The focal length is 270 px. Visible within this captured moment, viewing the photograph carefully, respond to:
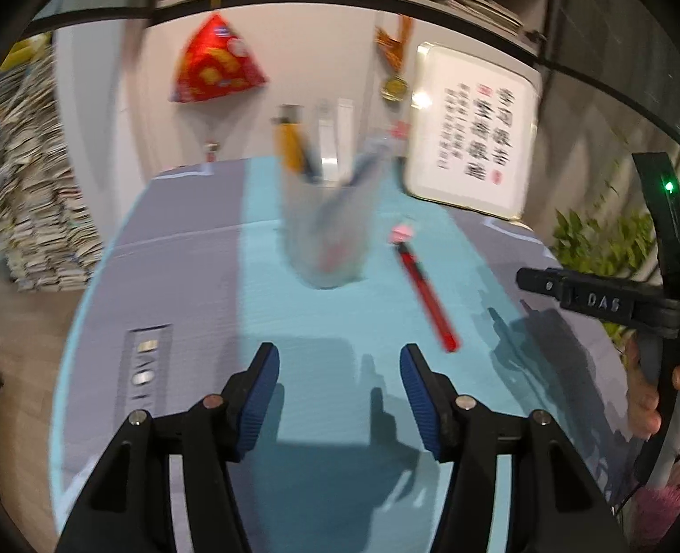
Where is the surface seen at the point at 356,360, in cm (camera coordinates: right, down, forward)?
(1.2, 5.8, 18.1)

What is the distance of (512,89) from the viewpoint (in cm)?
26.6

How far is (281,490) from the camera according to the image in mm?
114

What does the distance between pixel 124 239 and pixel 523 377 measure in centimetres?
42.7

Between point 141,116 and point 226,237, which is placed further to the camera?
point 141,116

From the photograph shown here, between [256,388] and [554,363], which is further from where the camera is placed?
[554,363]

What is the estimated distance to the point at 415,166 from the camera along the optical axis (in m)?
0.327

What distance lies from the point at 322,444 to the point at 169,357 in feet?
0.405

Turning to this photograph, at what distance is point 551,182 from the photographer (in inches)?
24.89

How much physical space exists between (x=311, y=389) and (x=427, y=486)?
98mm

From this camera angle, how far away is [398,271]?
0.246 meters

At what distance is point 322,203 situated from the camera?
0.541 feet

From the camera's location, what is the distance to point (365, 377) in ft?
0.566

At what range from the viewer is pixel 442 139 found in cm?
31.0

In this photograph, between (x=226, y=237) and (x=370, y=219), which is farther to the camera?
(x=226, y=237)

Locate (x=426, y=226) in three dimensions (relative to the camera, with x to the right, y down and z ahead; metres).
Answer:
(0.100, -0.059, 0.302)

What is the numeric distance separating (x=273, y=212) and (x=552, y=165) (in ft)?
2.850
